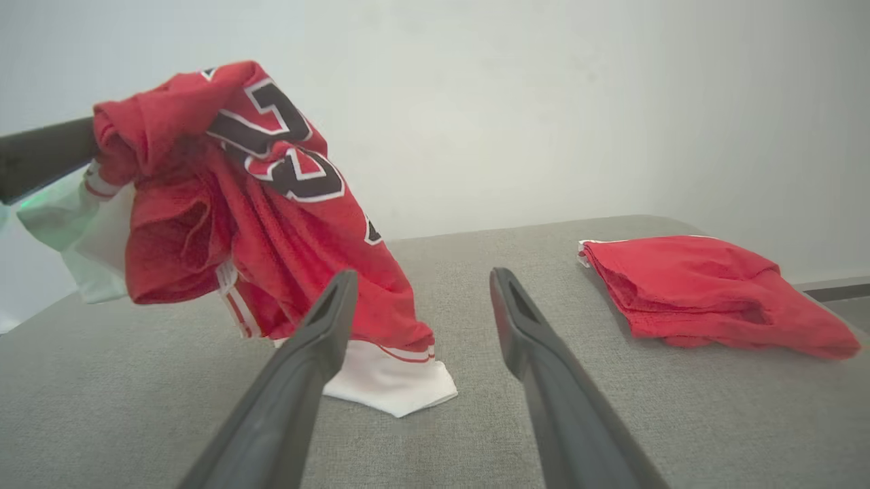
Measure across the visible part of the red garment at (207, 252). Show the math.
True span ≈ 13.6 cm
Edge pixels: (128, 289), (348, 188)
Span in the image = sqrt((348 - 128)^2 + (289 - 188)^2) = 242 px
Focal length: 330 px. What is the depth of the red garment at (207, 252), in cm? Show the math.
Distance from the camera = focal length * true span / span in the image = 330 * 13.6 / 242 = 18.5 cm
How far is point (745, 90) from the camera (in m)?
0.563
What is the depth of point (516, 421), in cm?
22.8
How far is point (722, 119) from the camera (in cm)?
58.7
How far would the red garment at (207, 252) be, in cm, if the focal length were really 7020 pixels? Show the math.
Distance from the camera = focal length * true span / span in the image = 7020 * 13.6 / 242 = 394.5 cm
